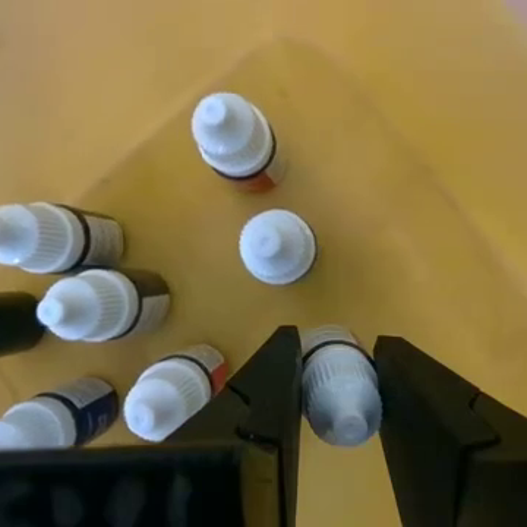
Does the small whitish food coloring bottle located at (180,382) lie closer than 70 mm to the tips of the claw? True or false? True.
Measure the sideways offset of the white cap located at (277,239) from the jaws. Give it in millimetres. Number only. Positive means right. -15
